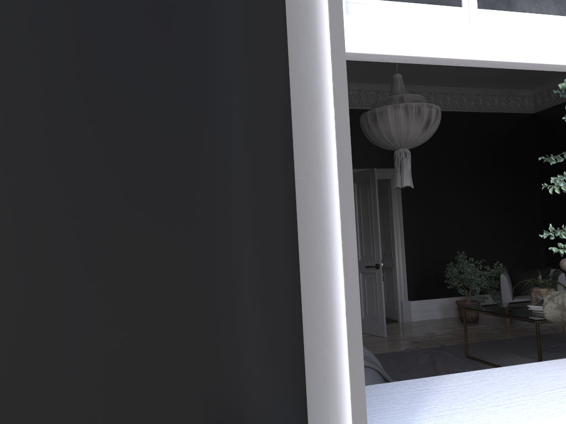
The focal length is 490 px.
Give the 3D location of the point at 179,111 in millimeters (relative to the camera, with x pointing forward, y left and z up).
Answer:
(1116, 236, 251)

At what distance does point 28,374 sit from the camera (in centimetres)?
100

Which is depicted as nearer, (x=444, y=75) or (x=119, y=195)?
(x=119, y=195)

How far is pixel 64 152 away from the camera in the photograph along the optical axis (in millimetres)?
1046

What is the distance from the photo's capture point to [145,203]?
3.56ft

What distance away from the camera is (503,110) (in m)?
8.77

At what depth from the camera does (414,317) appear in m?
8.03

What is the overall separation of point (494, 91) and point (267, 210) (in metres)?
8.67

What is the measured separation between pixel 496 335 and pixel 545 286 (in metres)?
1.60

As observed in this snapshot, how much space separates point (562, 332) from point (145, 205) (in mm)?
6901

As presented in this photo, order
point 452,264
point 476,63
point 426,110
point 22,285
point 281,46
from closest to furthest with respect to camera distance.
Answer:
point 22,285 < point 281,46 < point 476,63 < point 426,110 < point 452,264

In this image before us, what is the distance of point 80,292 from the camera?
104 cm

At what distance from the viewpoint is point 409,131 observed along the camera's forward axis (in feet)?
15.0

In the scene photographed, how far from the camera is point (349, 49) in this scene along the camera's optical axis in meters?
1.24

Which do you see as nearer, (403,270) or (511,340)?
(511,340)

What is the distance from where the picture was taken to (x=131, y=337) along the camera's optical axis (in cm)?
106

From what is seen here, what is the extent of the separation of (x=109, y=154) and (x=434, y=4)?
954 millimetres

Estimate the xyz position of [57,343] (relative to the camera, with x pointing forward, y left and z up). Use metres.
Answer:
(1.02, 0.47, -0.25)

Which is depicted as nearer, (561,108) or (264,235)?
(264,235)

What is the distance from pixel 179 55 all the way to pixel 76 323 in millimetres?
636

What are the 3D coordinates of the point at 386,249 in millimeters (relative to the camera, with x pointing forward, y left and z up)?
(8433, -1783, -483)

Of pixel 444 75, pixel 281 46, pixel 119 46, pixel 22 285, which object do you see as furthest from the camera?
pixel 444 75

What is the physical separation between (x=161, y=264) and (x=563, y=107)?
29.6ft
